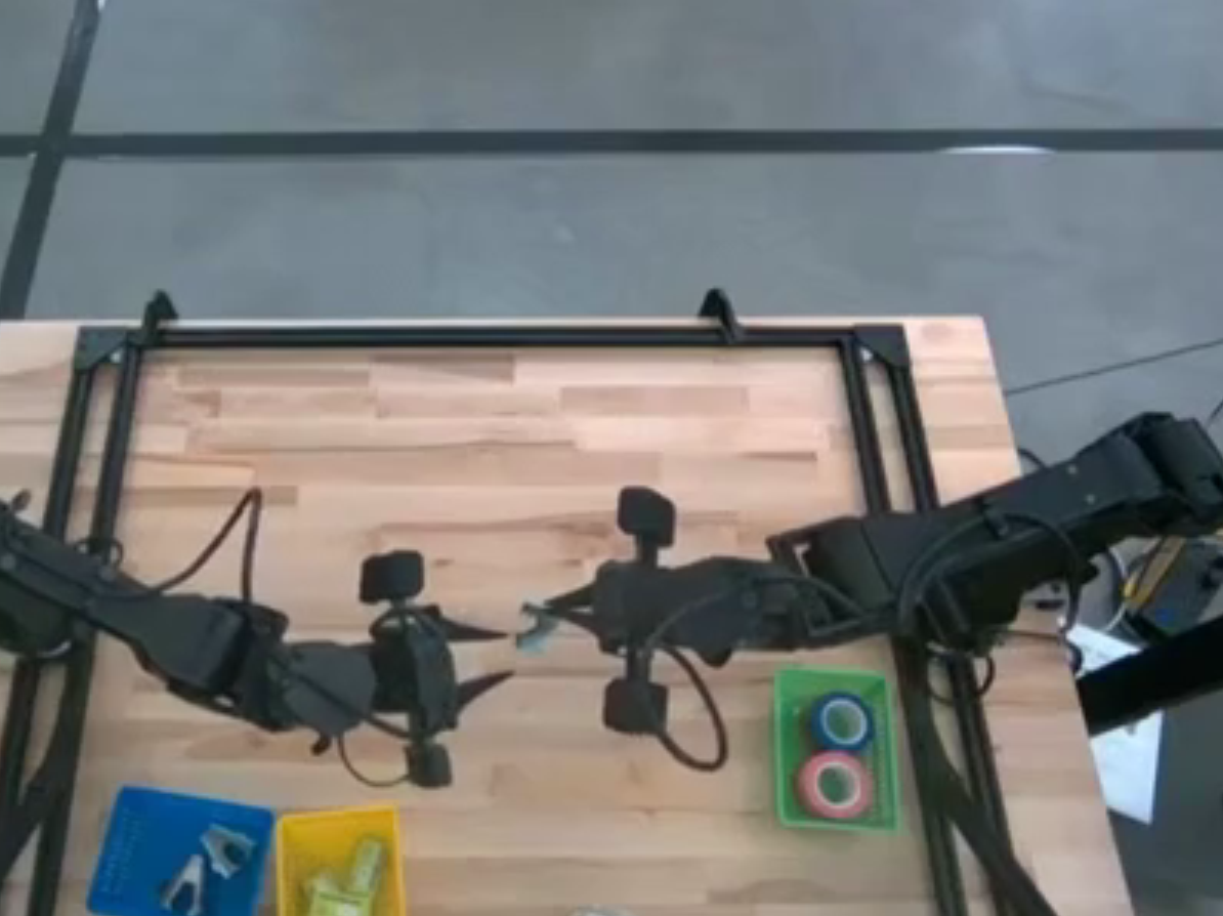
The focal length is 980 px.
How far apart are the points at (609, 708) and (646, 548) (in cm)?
13.0
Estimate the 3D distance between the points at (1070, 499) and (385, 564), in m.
0.48
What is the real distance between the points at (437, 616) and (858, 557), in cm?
31.0
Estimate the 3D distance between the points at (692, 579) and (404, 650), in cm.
20.9
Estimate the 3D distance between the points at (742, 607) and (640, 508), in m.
0.15
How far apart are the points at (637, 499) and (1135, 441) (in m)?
0.34
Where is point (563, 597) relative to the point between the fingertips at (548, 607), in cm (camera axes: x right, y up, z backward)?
1.1, 1.0, 1.6
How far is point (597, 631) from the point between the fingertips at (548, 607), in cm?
6.7
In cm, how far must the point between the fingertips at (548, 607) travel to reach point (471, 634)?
7.4
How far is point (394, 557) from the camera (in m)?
0.76
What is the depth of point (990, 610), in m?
0.87
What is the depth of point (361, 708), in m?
0.73
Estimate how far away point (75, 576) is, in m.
0.68
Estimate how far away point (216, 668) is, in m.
0.70
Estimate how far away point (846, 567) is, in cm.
66.5
